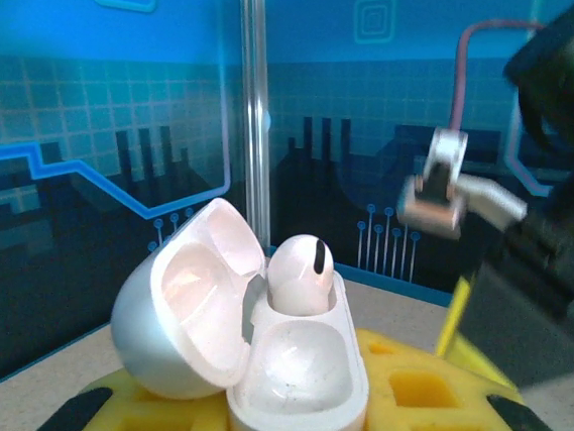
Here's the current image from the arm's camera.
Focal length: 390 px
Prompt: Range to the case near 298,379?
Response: 2.4 inches

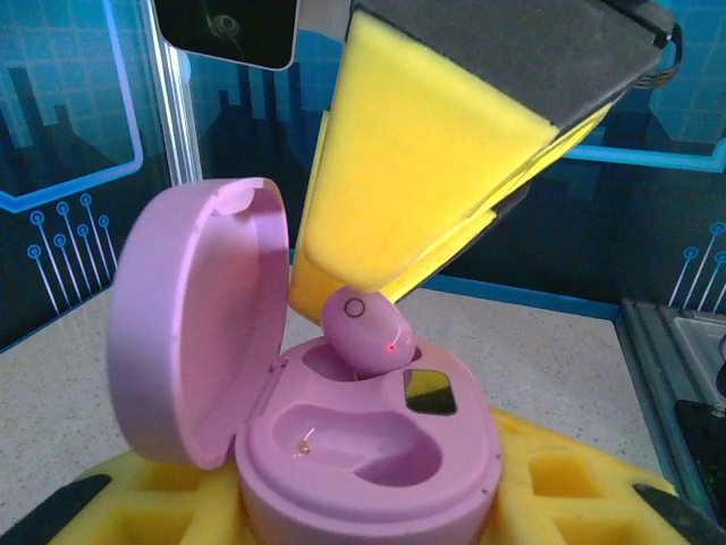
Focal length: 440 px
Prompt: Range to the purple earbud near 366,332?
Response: 3.2 inches

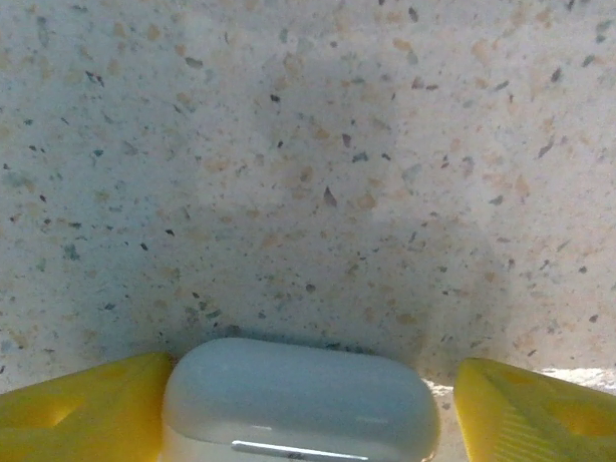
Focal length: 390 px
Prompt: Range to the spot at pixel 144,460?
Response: 3.2 inches

